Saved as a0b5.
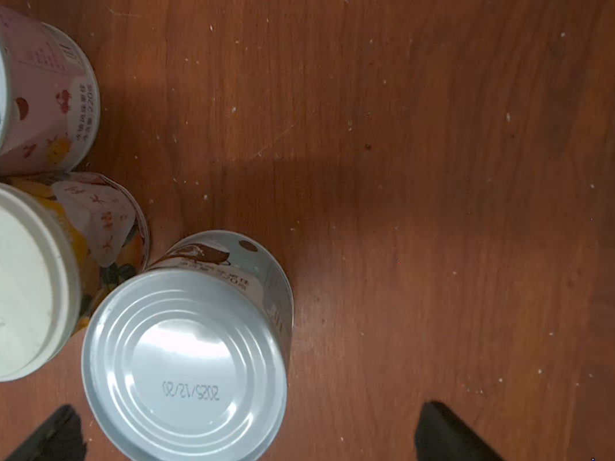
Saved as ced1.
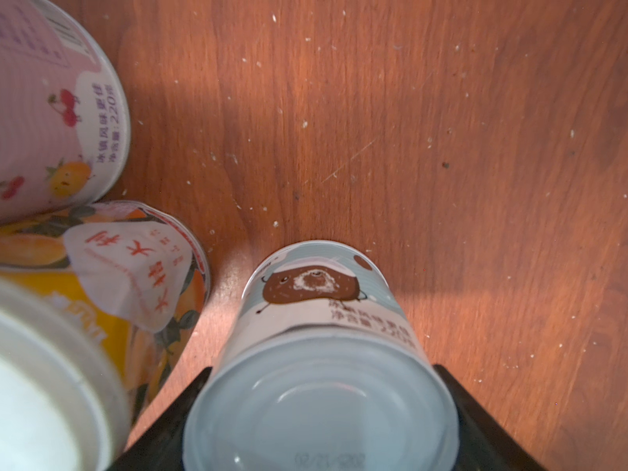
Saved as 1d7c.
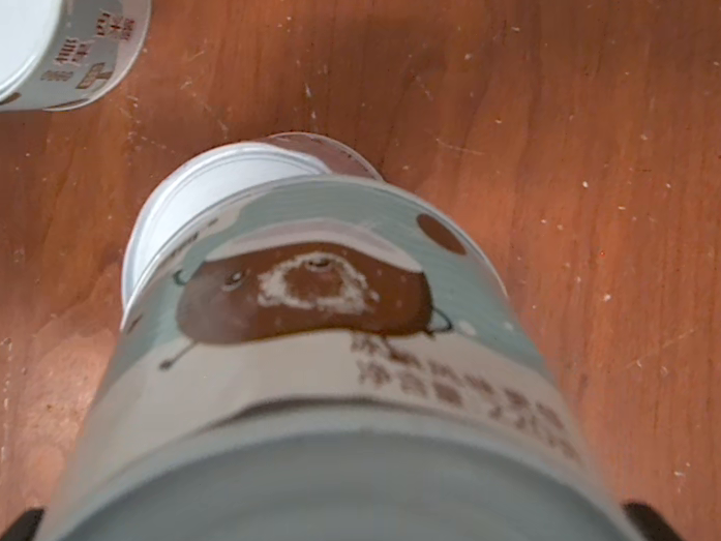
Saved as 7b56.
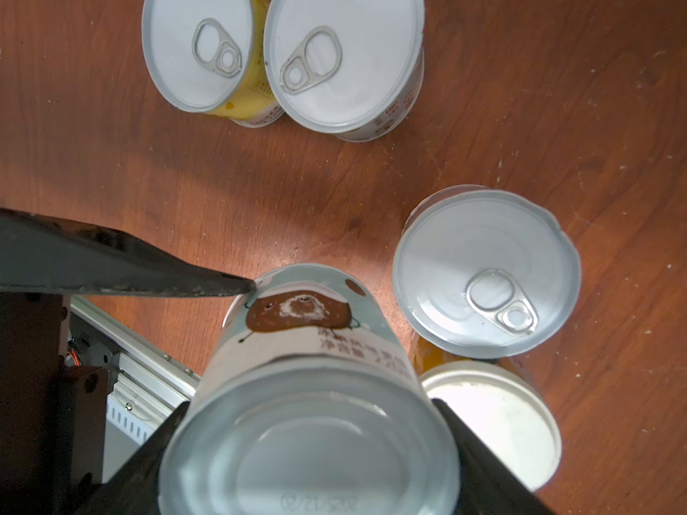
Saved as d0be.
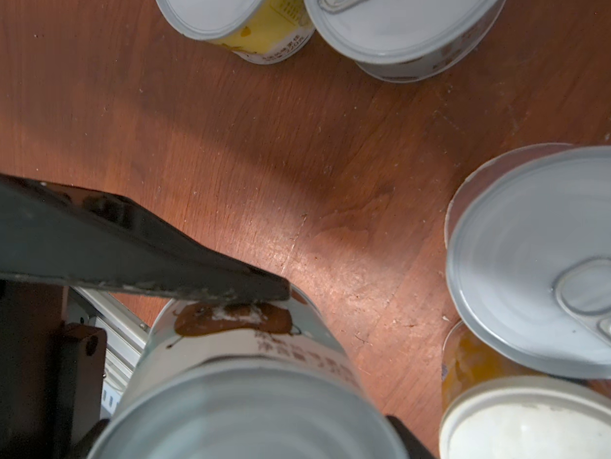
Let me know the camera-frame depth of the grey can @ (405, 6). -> 13.0 cm
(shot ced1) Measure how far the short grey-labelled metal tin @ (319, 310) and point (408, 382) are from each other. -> 2.7 cm
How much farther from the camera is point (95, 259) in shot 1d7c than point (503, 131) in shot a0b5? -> 7.5 cm
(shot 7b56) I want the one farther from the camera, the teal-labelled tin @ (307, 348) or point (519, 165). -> point (519, 165)
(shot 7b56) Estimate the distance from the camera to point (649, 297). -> 18.0 cm
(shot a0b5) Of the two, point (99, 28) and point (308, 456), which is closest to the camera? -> point (99, 28)
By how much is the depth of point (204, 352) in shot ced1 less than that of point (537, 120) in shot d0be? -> 4.0 cm
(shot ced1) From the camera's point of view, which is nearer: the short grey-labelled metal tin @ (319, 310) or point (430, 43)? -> the short grey-labelled metal tin @ (319, 310)
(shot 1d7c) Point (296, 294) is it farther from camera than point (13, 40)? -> no
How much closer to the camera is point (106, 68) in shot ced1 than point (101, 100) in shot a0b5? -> 7.9 cm
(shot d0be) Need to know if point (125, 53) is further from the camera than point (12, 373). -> yes
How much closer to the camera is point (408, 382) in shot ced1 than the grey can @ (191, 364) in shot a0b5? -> 6.9 cm
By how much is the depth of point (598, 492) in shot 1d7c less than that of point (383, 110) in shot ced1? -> 3.6 cm
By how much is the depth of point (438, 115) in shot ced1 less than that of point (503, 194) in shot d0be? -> 2.2 cm
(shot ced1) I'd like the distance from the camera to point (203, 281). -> 11.6 cm
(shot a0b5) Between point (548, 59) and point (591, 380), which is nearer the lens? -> point (548, 59)
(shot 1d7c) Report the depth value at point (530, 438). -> 7.0 cm
